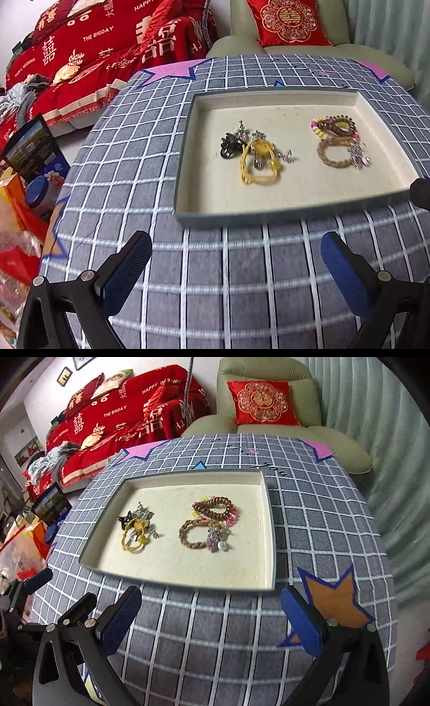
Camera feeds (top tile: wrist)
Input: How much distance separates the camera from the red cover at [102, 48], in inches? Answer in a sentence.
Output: The red cover at [102, 48] appears at a camera distance of 47.4 inches.
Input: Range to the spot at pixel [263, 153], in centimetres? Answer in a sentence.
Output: In camera coordinates, the spot at pixel [263, 153] has a depth of 23.1 centimetres.
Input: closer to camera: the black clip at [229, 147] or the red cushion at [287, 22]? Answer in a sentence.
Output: Between the red cushion at [287, 22] and the black clip at [229, 147], the nearer to the camera turns out to be the black clip.
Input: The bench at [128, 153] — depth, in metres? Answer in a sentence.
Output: The depth of the bench at [128, 153] is 0.291 metres.
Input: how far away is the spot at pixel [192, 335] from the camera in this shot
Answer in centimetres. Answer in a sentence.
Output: The distance from the camera to the spot at pixel [192, 335] is 13.5 centimetres.
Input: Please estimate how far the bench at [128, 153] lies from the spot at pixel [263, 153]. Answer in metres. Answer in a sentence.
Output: A straight line from the bench at [128, 153] to the spot at pixel [263, 153] would be 0.197 metres long.
